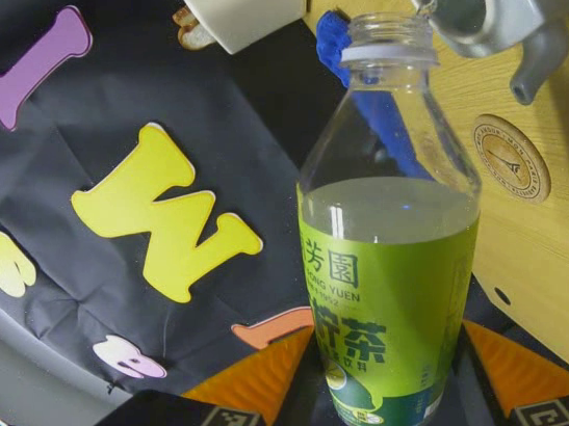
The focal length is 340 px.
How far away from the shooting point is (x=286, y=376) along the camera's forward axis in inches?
4.16

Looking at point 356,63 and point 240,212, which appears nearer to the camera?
point 356,63

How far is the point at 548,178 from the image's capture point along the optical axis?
0.20m

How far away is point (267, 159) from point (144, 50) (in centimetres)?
35.3

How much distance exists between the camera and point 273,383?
10.2 centimetres

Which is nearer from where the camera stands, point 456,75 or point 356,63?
point 356,63

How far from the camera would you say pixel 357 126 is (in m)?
0.09

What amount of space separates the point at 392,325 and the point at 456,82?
0.853 feet

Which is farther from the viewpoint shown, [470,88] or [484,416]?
[470,88]

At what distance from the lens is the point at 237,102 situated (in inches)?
21.76

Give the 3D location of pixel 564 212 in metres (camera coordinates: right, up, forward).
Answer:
(0.238, -0.004, 0.212)

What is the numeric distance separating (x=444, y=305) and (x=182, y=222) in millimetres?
608

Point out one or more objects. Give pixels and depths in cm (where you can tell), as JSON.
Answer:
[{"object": "water bottle", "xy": [388, 248]}, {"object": "coaster", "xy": [510, 157], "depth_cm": 24.5}]

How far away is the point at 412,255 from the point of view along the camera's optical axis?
82 millimetres

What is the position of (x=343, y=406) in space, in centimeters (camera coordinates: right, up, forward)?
(1.8, -9.6, 12.1)

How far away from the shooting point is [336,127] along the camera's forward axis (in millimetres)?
94

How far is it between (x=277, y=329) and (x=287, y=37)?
2.281 feet

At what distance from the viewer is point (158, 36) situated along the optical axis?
52.5 cm
